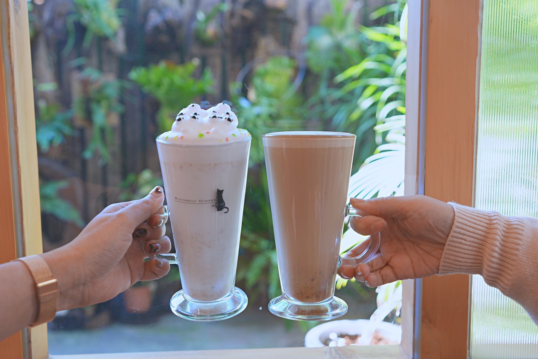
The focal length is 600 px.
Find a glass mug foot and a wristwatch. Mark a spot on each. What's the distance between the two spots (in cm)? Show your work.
Glass mug foot: pixel (209, 307), depth ≈ 50.0 cm
Wristwatch: pixel (42, 288), depth ≈ 45.6 cm
Difference in the image plane ≈ 12.5 cm
Depth difference = 50.0 - 45.6 = 4.4 cm
Total distance = √(difference in the image plane² + depth difference²) = √(12.5² + 4.4²) = 13.3 cm
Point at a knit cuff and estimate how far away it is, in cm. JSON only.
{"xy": [465, 242], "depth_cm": 53.1}
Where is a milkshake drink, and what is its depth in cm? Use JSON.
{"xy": [205, 208], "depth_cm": 47.5}
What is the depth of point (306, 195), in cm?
48.0
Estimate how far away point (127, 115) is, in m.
0.646
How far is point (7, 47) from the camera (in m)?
0.540
